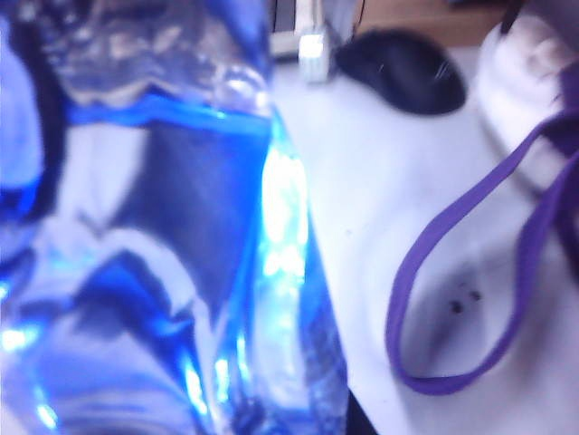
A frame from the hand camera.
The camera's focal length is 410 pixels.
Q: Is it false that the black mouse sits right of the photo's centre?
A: No.
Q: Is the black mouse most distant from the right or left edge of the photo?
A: Left.
